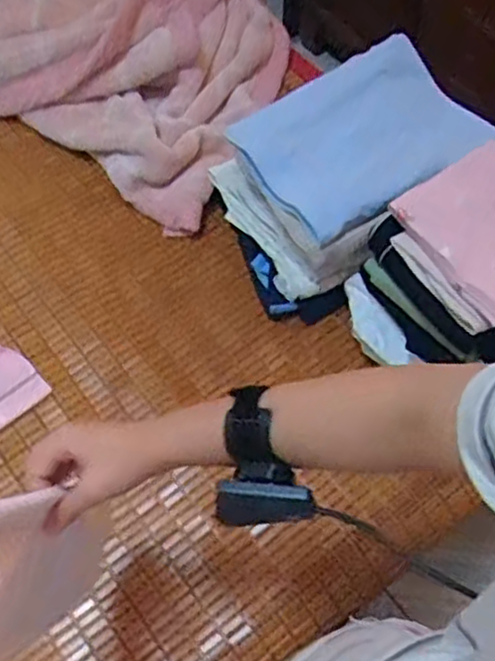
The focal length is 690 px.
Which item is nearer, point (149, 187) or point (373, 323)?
point (373, 323)

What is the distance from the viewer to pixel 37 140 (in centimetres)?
118.4

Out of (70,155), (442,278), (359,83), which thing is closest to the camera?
(442,278)

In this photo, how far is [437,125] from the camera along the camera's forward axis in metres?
1.052

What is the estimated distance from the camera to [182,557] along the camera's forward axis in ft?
2.795

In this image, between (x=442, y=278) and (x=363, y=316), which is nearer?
(x=442, y=278)

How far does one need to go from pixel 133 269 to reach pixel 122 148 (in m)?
0.206

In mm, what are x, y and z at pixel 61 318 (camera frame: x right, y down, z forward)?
(-271, -17, 1014)

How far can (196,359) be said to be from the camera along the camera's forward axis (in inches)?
38.74

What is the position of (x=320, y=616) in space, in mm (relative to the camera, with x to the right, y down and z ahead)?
(89, 347, 816)

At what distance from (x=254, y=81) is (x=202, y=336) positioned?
487 mm

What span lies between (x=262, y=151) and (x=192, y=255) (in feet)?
0.681

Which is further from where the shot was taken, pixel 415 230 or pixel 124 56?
pixel 124 56

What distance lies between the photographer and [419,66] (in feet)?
3.342

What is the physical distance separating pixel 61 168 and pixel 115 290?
0.258 meters

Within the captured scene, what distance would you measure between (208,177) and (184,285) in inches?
7.05

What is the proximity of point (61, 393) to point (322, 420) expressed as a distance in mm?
579

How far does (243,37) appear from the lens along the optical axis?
125.0 cm

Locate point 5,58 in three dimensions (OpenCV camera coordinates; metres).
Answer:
(-0.393, -0.442, 1.155)

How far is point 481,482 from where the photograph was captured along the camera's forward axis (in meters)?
0.354

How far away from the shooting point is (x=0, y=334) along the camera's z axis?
1.002 metres

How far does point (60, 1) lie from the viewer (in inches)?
46.67

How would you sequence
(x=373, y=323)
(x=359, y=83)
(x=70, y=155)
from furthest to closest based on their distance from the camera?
1. (x=70, y=155)
2. (x=359, y=83)
3. (x=373, y=323)
